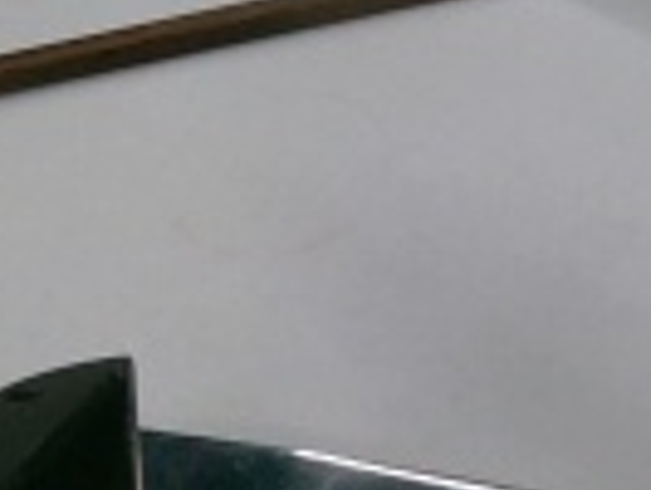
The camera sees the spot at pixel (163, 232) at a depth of 18 cm.
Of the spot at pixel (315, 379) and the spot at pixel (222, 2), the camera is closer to the spot at pixel (315, 379).
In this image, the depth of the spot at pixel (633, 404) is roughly 14 cm.
